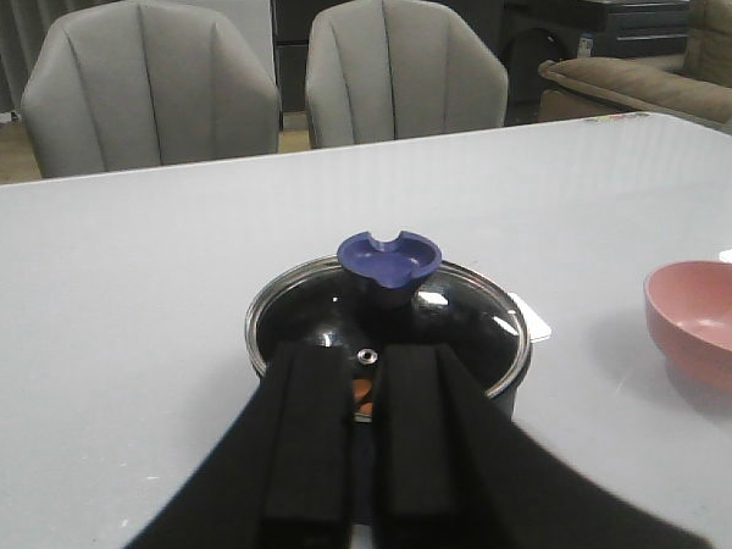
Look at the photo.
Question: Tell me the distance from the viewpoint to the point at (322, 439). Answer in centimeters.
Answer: 8.4 centimeters

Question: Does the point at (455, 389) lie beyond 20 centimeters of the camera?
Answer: No

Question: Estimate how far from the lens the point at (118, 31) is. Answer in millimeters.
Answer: 1139 millimeters

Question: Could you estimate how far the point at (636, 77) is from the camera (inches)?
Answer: 61.2 inches

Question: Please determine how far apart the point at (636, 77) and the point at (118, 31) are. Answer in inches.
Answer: 49.4 inches

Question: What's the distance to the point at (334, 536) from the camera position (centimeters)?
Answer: 7.2 centimeters

